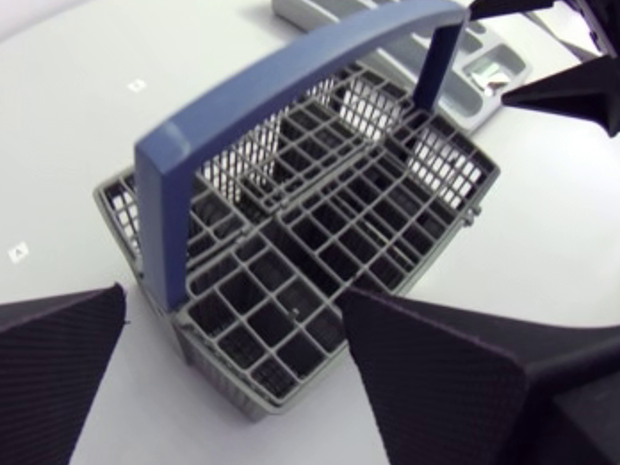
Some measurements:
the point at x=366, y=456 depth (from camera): 258 mm
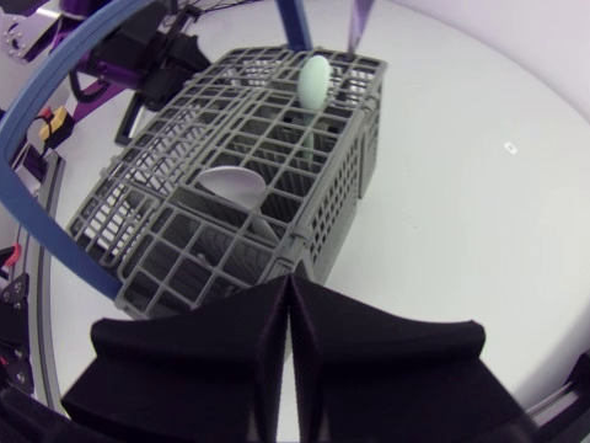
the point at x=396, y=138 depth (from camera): 294 mm
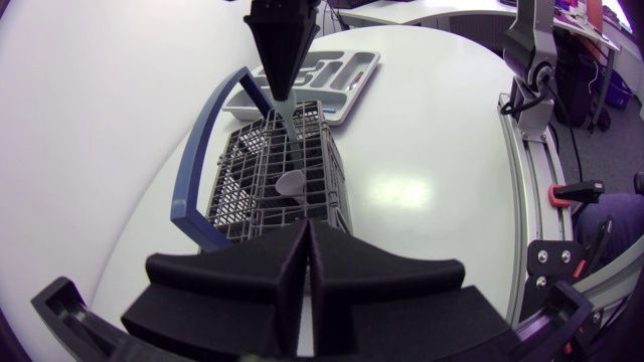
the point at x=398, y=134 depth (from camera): 374 mm
